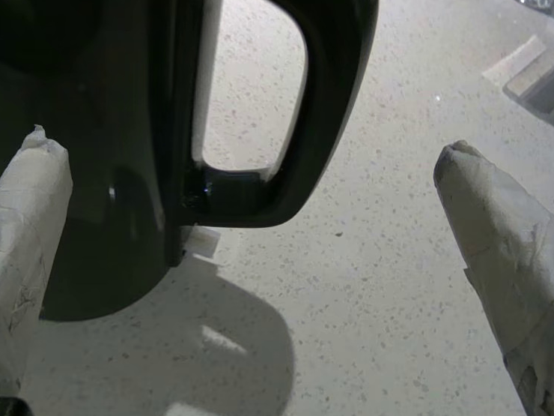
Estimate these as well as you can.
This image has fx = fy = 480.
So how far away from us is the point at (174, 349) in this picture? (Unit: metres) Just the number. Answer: 0.269
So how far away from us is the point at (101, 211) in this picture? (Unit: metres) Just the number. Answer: 0.179
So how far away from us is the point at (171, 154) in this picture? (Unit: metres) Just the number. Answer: 0.181
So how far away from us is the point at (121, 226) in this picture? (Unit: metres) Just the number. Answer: 0.194
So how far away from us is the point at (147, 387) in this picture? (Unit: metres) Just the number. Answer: 0.255
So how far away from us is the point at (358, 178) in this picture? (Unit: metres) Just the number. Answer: 0.362
